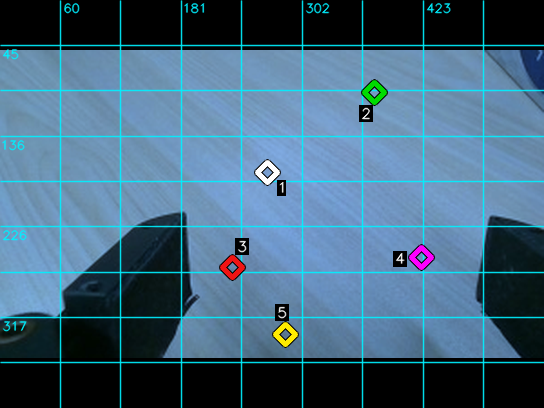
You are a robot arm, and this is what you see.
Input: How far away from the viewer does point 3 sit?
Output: Roughly 13.8 cm from the viewpoint.
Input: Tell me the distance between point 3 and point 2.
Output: I'd say 10.7 cm.
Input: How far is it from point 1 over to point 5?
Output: I get 6.6 cm.
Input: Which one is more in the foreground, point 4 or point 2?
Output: Closer: point 4
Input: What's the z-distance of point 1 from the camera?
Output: It's 16.1 cm away.
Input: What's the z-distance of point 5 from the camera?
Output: 12.3 cm, roughly.
